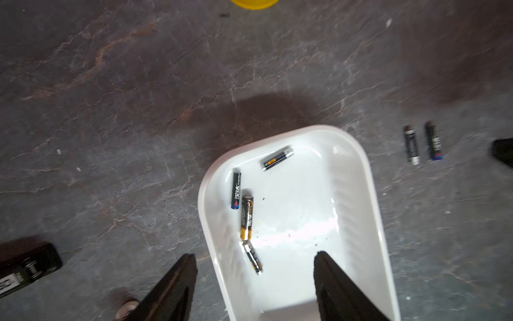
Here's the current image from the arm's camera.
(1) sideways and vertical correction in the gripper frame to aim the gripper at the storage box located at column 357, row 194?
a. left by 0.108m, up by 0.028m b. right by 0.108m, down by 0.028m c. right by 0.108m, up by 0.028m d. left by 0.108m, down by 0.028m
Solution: b.
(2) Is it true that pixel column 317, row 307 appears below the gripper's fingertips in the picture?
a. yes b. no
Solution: a.
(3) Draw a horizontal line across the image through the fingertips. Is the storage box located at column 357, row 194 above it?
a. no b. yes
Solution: b.
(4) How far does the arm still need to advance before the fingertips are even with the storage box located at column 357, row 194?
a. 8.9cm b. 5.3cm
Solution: a.
